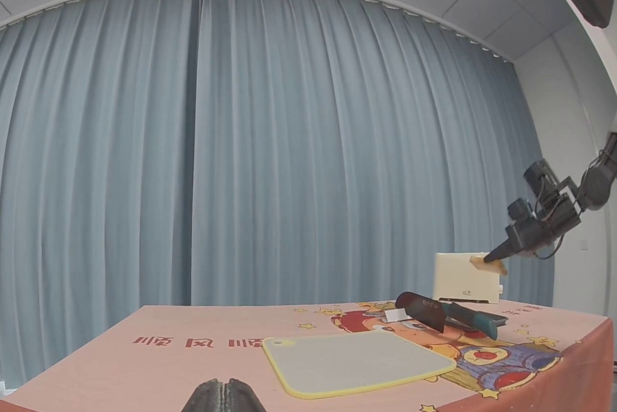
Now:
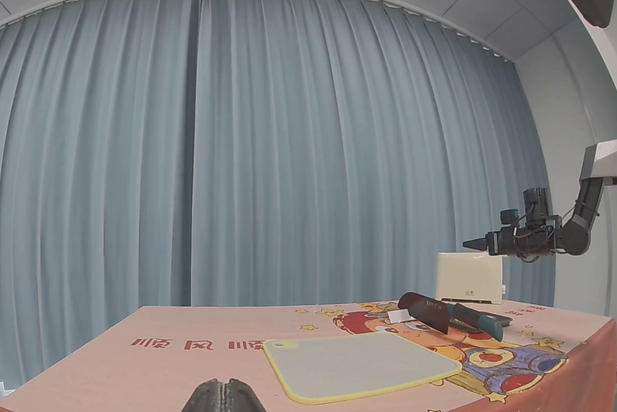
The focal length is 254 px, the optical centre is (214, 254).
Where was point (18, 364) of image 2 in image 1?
[19, 364]
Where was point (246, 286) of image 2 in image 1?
[246, 286]
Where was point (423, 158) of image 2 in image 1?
[421, 159]
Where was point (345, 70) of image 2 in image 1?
[344, 72]
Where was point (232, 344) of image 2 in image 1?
[232, 342]
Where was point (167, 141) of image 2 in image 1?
[168, 143]
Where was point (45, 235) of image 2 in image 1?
[46, 235]
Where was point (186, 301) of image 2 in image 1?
[187, 301]
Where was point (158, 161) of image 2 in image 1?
[159, 162]
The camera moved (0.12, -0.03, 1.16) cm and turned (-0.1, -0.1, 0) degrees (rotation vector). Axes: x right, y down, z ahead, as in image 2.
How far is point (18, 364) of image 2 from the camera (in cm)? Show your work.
Same point in image 1: (19, 364)
Lens distortion: too large to triangulate
Estimated depth ≈ 129.1 cm
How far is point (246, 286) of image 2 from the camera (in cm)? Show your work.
Same point in image 1: (246, 286)
Lens distortion: small
Corrected for the turn = (246, 286) rotated by (0.1, 0.1, 0) degrees = (246, 286)
Parallax in x = 246 - 246 = 0 px, too small to triangulate
Estimated depth ≈ 123.9 cm
